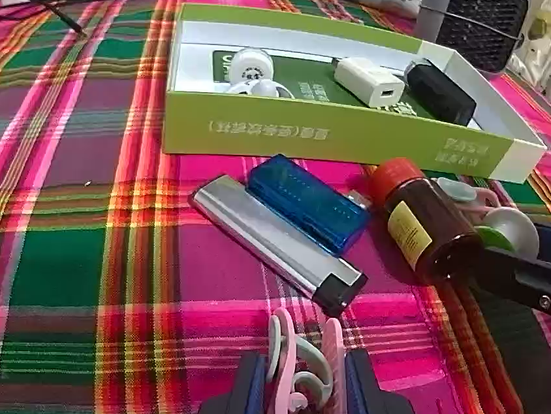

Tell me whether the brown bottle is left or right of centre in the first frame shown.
Right.
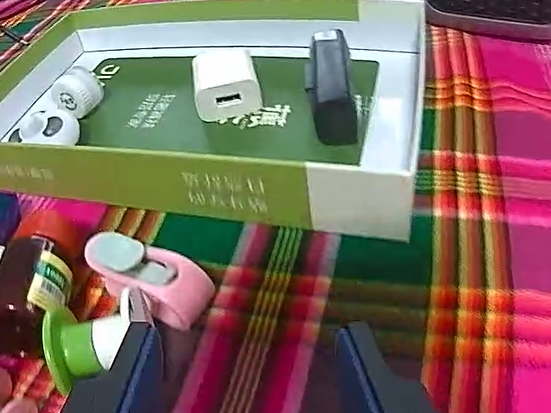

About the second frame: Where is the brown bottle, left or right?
Left.
